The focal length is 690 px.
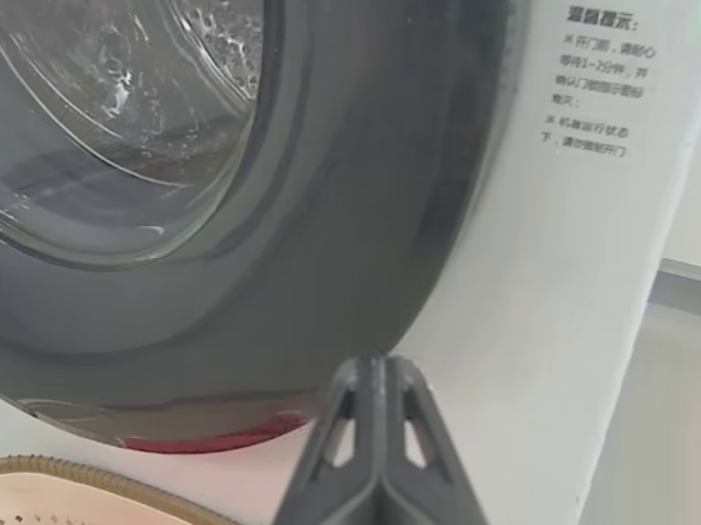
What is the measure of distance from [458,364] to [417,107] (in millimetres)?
130

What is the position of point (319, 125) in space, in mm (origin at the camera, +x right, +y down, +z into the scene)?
(-12, -50, 269)

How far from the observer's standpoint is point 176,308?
0.34 metres

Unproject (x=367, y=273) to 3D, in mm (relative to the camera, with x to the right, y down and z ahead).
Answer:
(6, 5, 271)

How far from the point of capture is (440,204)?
9.77 inches

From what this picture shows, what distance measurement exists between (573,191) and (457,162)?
0.182ft

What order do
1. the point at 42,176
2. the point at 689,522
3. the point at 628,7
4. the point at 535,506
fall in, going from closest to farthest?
the point at 628,7 < the point at 535,506 < the point at 42,176 < the point at 689,522

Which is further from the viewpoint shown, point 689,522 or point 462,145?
point 689,522

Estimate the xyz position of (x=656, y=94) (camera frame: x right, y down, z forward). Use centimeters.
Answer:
(10.3, -5.6, 24.4)

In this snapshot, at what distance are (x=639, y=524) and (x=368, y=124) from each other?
21.76 inches

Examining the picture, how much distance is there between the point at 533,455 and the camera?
1.074 ft

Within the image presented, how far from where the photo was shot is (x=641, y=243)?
0.872 feet

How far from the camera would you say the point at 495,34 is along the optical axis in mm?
227

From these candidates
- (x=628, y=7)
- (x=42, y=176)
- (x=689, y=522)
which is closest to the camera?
(x=628, y=7)

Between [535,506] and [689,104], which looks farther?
[535,506]

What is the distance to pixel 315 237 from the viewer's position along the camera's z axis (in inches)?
11.06

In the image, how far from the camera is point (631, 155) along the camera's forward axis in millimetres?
254

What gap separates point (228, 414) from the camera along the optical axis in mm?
332

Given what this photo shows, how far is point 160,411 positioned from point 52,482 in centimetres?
18.2

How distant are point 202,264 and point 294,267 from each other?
6.2 centimetres

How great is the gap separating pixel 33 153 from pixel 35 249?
60mm

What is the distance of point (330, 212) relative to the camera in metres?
0.27

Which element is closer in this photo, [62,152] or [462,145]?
[462,145]
